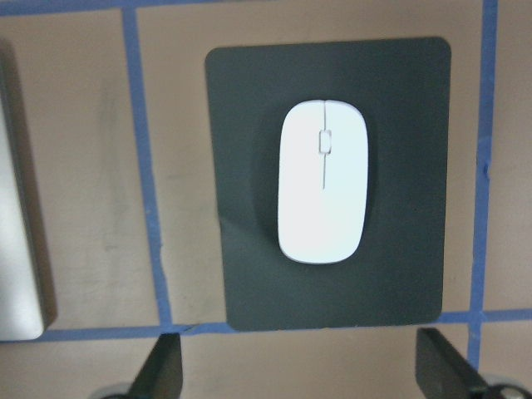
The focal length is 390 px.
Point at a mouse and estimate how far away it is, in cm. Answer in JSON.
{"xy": [322, 193], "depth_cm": 25.2}
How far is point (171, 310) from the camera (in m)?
0.289
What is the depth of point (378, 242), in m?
0.277
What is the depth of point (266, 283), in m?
0.284
